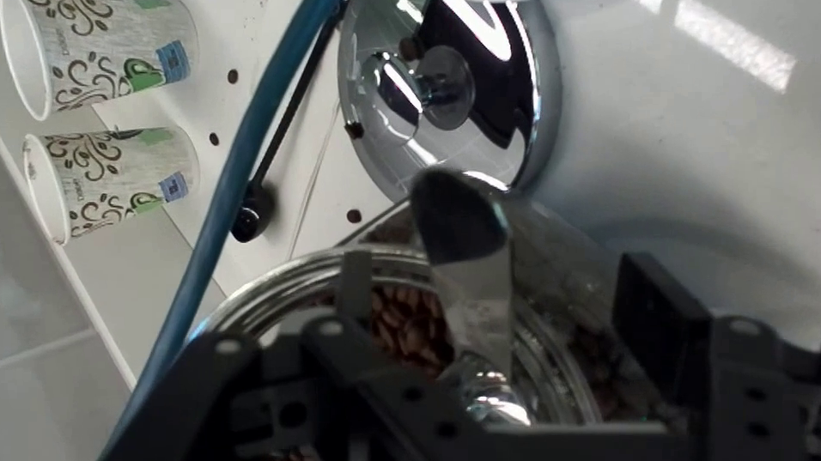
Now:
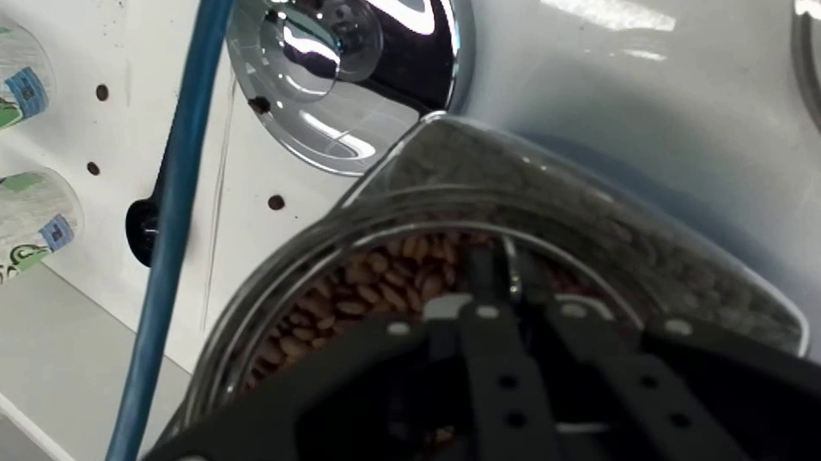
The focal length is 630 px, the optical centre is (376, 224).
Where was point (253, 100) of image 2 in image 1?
[349, 125]
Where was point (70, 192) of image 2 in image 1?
[193, 154]
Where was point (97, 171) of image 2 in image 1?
[217, 142]
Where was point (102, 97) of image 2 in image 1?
[232, 80]
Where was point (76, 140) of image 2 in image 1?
[206, 110]
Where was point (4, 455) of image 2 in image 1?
[89, 368]
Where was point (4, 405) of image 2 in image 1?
[98, 322]
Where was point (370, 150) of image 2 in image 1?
hidden
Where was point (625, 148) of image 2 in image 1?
[681, 267]
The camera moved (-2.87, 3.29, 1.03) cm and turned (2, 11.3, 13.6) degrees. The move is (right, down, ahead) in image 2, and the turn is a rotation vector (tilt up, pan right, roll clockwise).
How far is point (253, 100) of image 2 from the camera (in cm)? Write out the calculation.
Match in image 1: (349, 125)
Lens distortion: small
With the camera's turn undone = (349, 125) rotated by (-2, -11.3, -13.6) degrees = (203, 169)
Disparity in y = 169 - 100 = 69 px
Pixels from centre = 169 - 224 = -55 px
Depth = (focal length * move down - pixels from centre * move ahead) / disparity = (630 * 3.29 - (-55) * 1.03) / 69 = (2072.7 - (-56.65)) / 69 = 2129.35 / 69 = 30.9 cm
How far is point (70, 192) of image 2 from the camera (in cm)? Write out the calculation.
Match in image 1: (193, 154)
Lens distortion: small
With the camera's turn undone = (193, 154) rotated by (-2, -11.3, -13.6) degrees = (40, 235)
Disparity in y = 235 - 192 = 43 px
Pixels from centre = 235 - 224 = 11 px
Depth = (focal length * move down - pixels from centre * move ahead) / disparity = (630 * 3.29 - 11 * 1.03) / 43 = (2072.7 - 11.33) / 43 = 2061.37 / 43 = 47.9 cm
